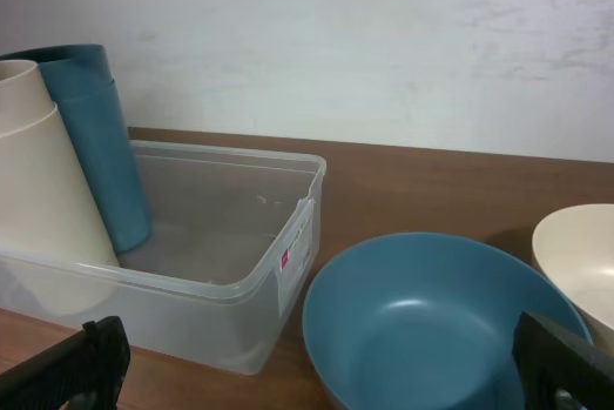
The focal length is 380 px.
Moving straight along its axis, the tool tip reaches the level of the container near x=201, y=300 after 10.7cm.
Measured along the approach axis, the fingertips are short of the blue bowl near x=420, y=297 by 17.7cm.
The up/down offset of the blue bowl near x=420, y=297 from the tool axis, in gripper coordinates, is 13.2cm down.
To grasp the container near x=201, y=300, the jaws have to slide left.
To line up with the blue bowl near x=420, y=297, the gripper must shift right.
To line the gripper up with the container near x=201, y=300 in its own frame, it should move 6.6cm left and 7.8cm down.
